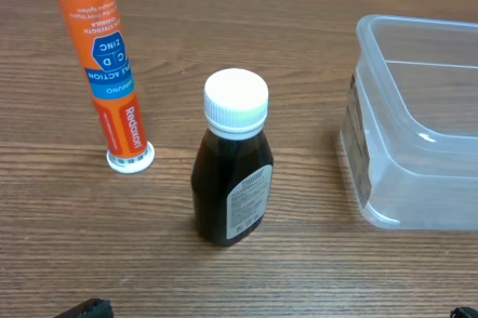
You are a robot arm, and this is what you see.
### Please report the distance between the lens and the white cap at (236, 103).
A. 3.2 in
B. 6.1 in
B

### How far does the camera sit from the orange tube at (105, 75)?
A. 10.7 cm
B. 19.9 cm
B

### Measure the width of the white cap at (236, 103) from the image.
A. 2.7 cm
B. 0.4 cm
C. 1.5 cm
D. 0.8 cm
A

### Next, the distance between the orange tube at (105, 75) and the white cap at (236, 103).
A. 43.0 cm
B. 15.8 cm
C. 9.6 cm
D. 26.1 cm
C

